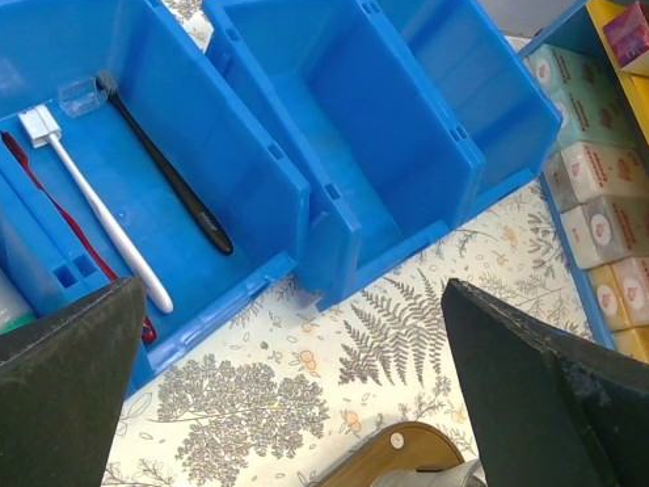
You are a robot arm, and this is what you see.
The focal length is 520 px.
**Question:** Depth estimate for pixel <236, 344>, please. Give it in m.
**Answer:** Roughly 0.392 metres.

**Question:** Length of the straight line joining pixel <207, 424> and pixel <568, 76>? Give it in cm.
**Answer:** Roughly 57.8 centimetres.

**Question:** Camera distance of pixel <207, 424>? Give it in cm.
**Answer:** Roughly 36.1 centimetres.

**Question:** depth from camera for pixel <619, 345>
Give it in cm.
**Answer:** Roughly 57.0 centimetres.

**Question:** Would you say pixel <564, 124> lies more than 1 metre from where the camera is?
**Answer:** No.

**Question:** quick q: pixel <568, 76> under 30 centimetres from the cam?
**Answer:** No.

